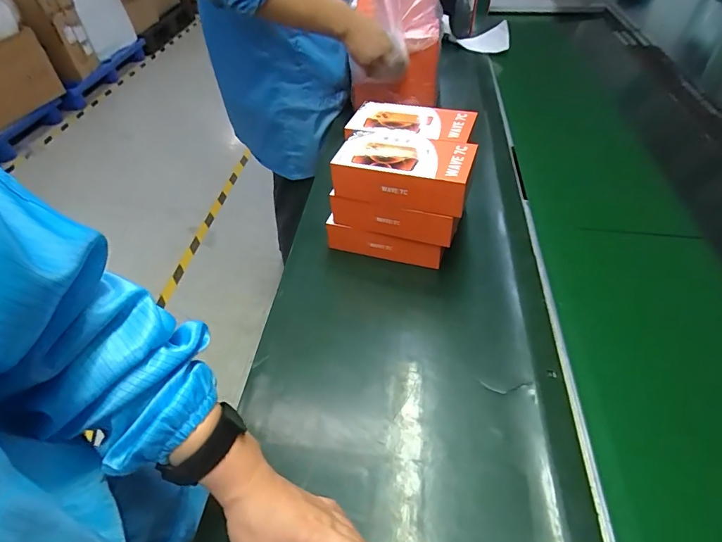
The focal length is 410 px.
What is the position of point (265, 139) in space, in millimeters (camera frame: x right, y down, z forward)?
(-253, -350, 1091)

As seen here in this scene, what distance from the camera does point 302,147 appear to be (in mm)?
1047

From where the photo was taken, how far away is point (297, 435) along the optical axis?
1.523ft

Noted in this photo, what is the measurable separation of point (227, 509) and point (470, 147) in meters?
0.482

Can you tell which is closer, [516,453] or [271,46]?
[516,453]

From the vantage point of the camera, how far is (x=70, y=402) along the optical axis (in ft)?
0.866

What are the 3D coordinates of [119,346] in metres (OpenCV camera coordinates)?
(-0.167, 0.052, 0.284)

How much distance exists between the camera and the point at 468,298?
0.591 meters

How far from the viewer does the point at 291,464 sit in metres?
0.440

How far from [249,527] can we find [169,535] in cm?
16.3

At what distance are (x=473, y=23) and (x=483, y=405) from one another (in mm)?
1512

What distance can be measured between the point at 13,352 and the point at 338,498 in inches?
12.65

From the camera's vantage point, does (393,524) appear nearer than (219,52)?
Yes

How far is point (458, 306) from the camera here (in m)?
0.587

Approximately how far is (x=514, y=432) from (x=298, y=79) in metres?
0.834

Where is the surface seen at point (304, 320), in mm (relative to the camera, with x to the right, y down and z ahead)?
(-82, 72, 593)

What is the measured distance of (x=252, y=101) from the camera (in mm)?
1039

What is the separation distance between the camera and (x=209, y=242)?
5.989 feet

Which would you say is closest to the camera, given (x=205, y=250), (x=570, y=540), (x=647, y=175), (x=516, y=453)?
(x=570, y=540)

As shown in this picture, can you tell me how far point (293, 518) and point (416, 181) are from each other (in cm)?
38.9

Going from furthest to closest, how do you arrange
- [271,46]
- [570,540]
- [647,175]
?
[647,175]
[271,46]
[570,540]

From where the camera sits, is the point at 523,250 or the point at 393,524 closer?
the point at 393,524

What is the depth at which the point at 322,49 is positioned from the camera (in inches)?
36.08
